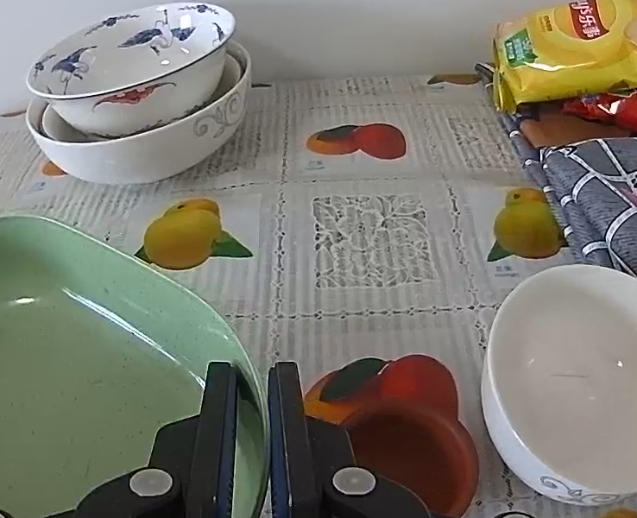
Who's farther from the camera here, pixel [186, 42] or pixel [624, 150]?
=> Pixel [186, 42] is more distant.
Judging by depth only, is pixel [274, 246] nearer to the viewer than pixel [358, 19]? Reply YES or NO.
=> YES
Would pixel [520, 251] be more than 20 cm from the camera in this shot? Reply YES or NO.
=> YES
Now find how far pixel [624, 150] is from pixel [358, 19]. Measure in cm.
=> Approximately 29.2 cm.
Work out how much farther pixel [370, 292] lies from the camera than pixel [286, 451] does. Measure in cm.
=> My estimate is 24.6 cm.
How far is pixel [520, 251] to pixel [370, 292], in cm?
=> About 11.3 cm, straight-line.
